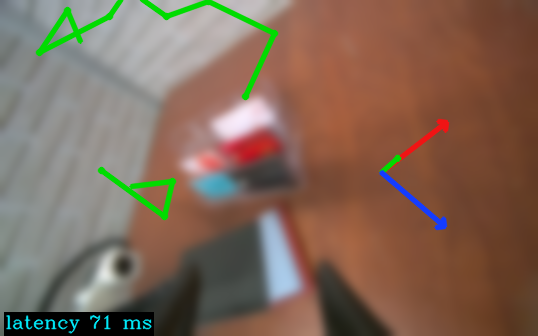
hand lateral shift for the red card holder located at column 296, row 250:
right by 1.9 inches
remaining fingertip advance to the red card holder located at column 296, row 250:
3.8 inches
